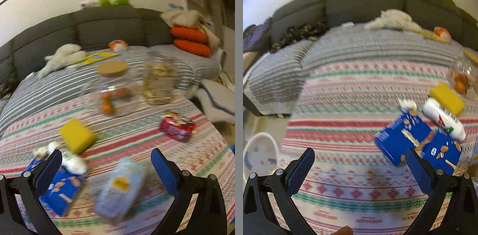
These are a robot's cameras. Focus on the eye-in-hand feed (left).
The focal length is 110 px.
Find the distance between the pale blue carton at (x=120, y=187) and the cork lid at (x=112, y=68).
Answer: approx. 10.0 inches
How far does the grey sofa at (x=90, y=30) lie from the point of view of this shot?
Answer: approx. 26.0 inches
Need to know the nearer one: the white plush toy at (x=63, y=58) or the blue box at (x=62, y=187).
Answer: the blue box
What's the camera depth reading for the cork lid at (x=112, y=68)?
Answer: approx. 10.1 inches
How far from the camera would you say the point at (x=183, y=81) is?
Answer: approx. 20.9 inches
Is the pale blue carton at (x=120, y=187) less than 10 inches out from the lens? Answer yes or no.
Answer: yes
